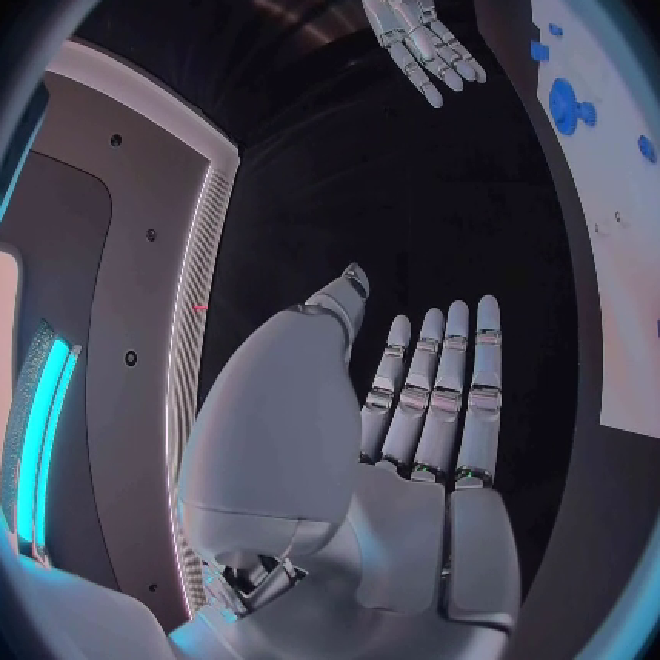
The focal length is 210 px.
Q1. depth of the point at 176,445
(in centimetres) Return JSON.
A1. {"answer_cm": 100.2}

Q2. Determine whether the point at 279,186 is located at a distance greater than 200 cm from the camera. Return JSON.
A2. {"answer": false}

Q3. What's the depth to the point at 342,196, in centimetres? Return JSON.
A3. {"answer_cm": 78.0}

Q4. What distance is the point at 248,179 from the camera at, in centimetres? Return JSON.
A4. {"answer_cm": 122.3}

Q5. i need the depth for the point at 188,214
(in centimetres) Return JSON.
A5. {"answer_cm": 118.4}

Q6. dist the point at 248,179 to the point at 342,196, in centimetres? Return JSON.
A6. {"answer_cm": 84.5}

